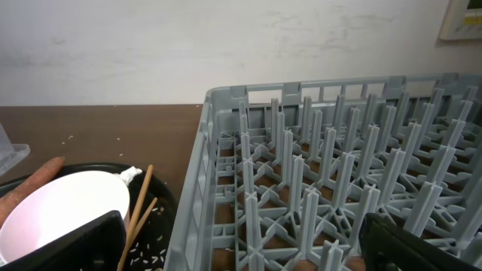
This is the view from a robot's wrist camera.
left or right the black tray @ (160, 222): left
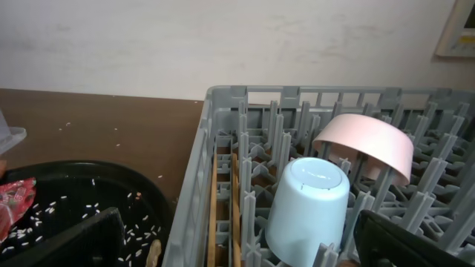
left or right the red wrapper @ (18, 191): left
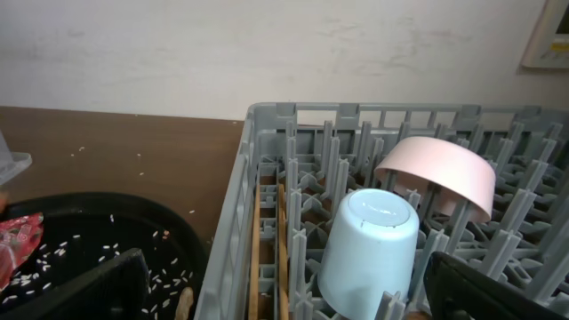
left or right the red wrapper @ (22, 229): left
